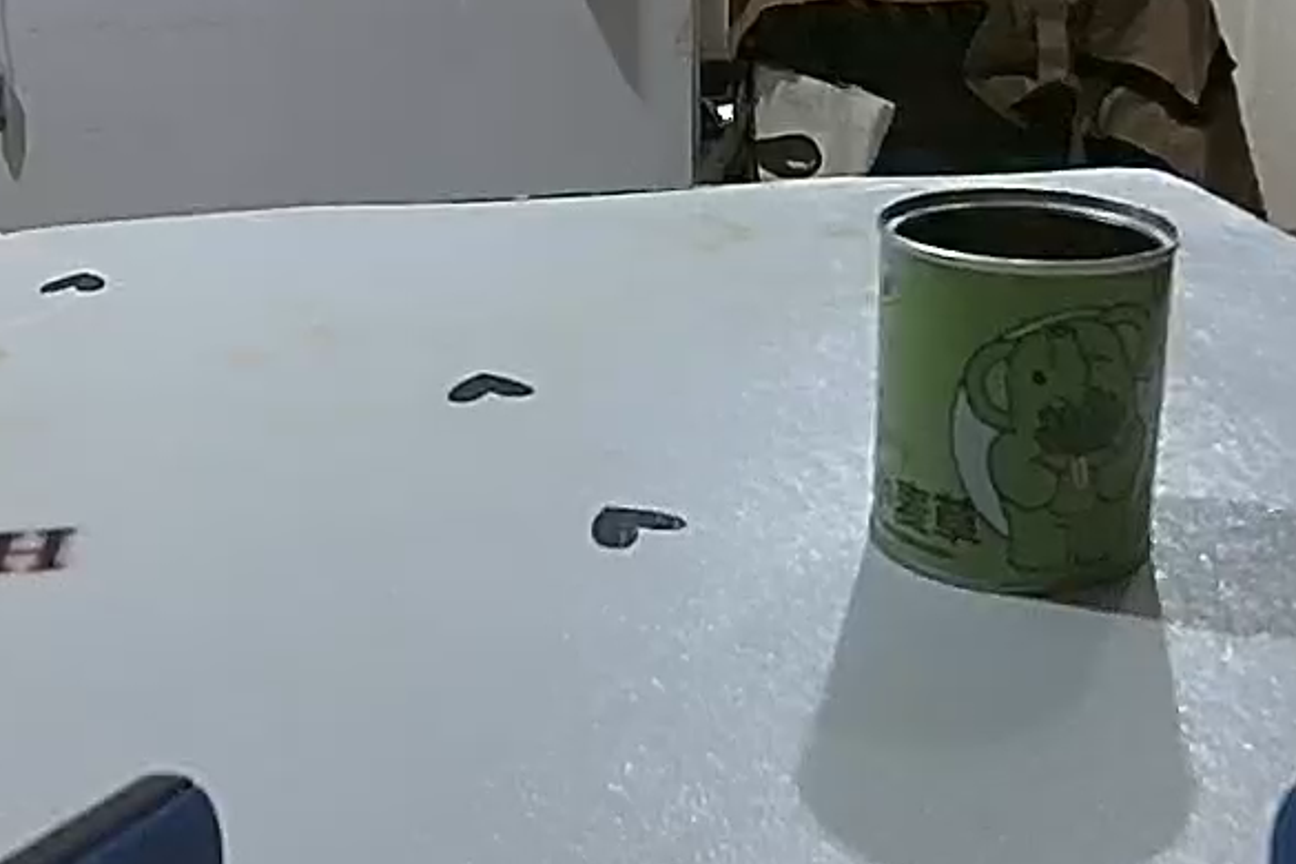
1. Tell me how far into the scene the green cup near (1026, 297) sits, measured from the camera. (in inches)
14.9in.
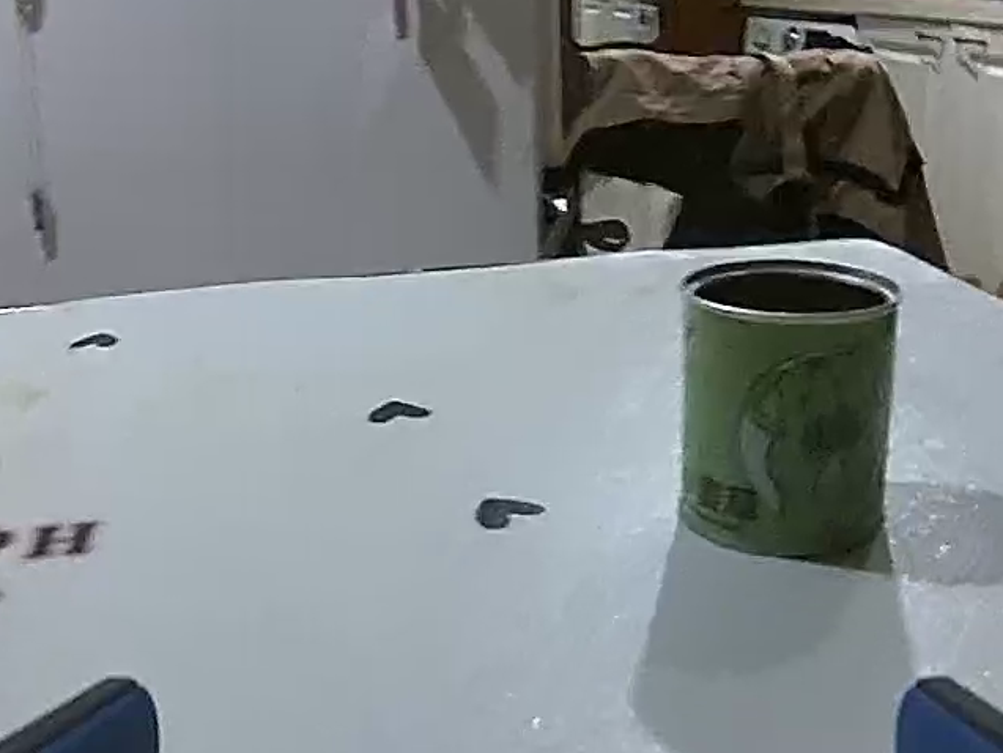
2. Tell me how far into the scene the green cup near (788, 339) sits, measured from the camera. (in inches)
14.3in.
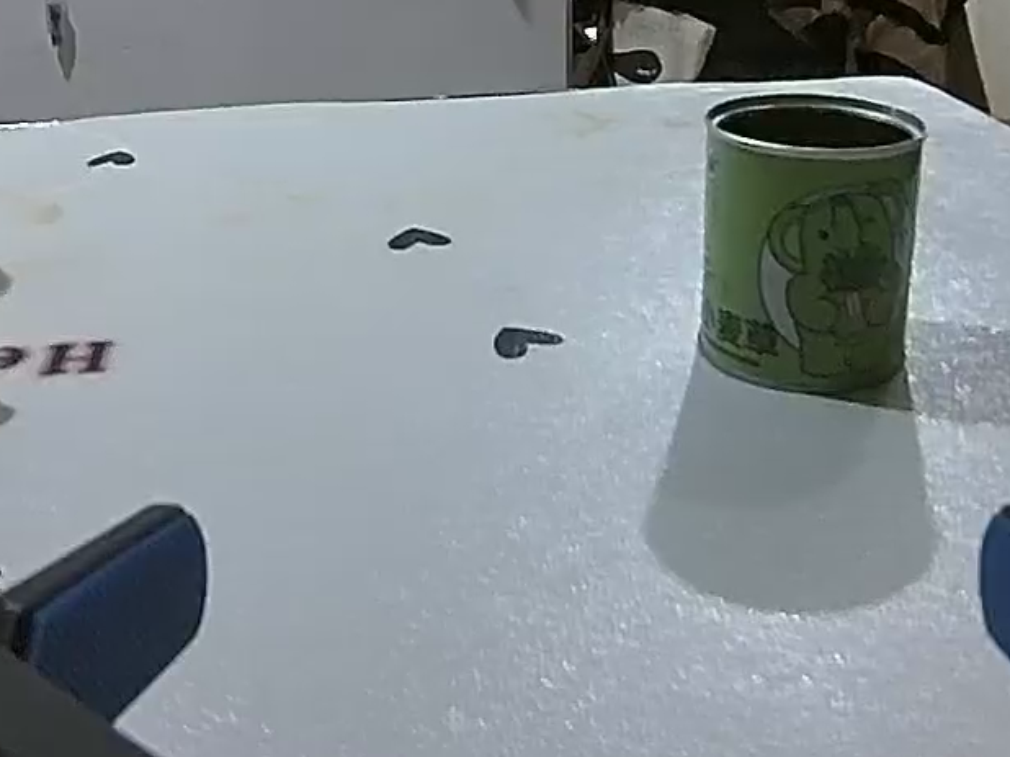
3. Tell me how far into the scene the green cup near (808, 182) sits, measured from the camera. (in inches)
15.0in.
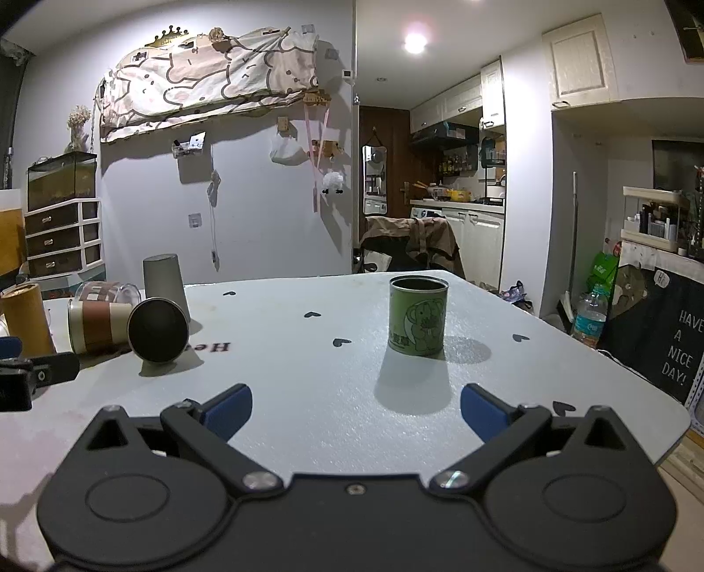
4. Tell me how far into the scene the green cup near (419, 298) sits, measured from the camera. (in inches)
15.0in.
